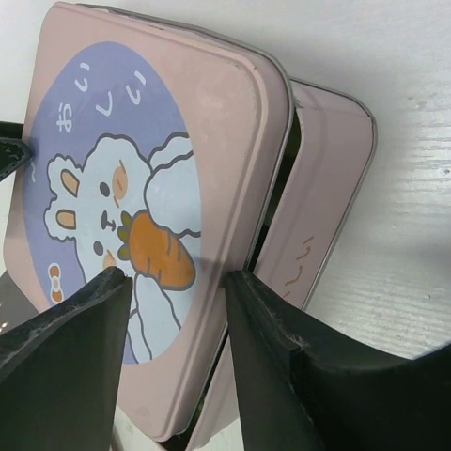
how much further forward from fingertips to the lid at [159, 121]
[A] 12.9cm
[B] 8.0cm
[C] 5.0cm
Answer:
[C] 5.0cm
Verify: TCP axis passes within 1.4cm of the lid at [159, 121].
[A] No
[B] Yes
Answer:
[A] No
